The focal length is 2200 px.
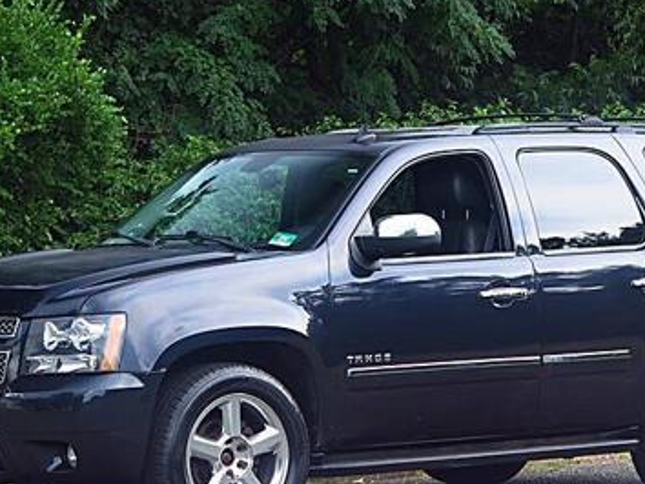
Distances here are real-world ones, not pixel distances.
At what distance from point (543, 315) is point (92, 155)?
8590 mm

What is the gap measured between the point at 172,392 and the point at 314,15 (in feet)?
51.1

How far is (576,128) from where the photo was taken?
12.1 meters

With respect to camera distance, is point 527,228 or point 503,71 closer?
point 527,228

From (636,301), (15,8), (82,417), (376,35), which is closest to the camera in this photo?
(82,417)

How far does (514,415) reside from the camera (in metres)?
11.2

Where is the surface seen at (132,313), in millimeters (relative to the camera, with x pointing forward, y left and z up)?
(10063, 871, -329)

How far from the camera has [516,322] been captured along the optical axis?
11.2 meters

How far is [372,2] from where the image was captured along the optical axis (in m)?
25.3

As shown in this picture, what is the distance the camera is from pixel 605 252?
11.7 m

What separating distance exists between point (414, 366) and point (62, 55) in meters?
8.55

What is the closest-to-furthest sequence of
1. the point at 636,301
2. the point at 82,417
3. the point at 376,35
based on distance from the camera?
the point at 82,417, the point at 636,301, the point at 376,35

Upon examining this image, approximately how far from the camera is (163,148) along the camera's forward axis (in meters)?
24.0

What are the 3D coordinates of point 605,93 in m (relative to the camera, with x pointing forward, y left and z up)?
(29.97, -3.87, 2.03)

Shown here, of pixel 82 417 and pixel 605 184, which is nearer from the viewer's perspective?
pixel 82 417

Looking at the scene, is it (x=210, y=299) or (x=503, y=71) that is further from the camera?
(x=503, y=71)

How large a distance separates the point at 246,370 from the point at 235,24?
52.6 feet

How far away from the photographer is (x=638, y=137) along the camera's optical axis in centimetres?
1232

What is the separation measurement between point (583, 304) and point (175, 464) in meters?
2.56

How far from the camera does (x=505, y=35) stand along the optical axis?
2988cm

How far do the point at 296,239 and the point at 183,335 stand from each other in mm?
971

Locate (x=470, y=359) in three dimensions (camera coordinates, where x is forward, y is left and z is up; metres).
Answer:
(11.06, -0.75, -0.59)

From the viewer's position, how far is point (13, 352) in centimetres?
1003
